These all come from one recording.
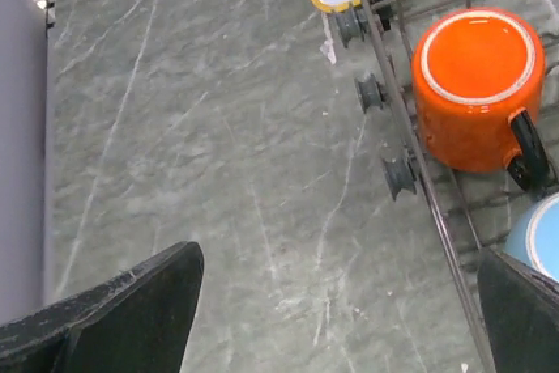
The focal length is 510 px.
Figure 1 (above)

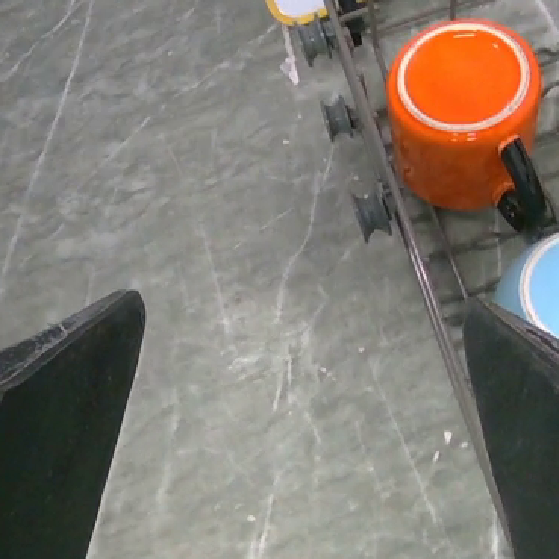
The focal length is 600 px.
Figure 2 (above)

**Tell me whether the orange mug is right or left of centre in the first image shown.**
right

